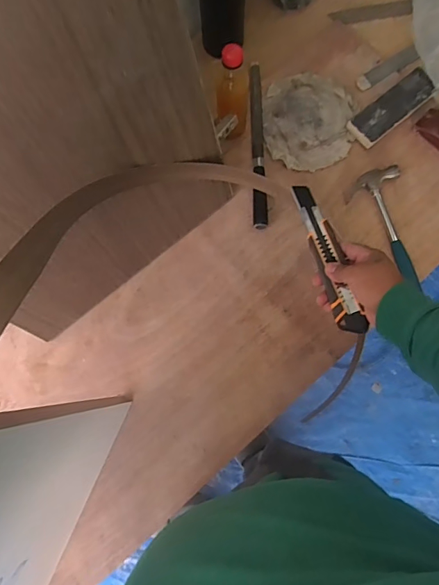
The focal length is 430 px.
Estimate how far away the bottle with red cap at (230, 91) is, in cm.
68.8
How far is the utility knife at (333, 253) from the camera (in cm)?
59.5
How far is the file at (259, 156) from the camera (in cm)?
76.1
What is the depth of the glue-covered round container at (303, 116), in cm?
77.1
